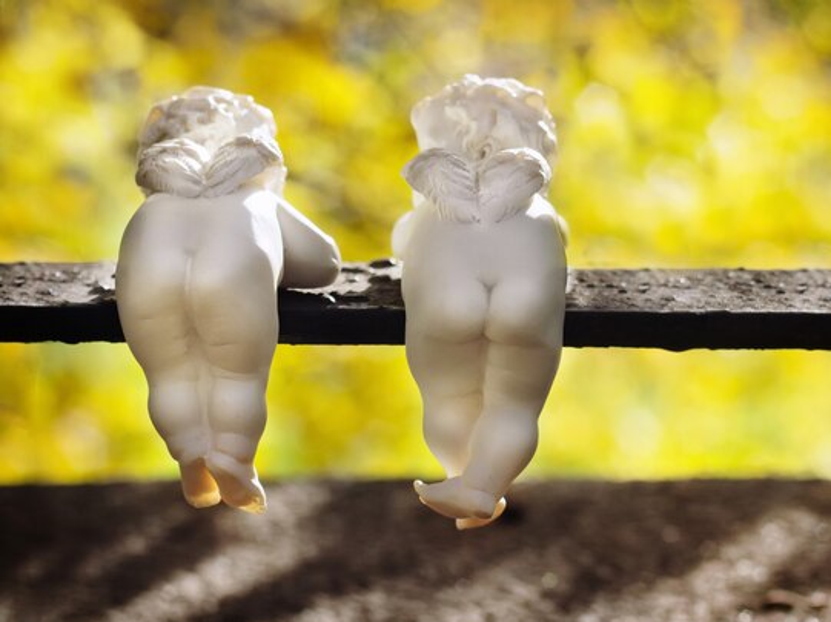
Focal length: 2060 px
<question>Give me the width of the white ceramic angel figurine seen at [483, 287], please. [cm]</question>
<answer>3.9</answer>
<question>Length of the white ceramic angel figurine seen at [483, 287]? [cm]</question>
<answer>11.0</answer>
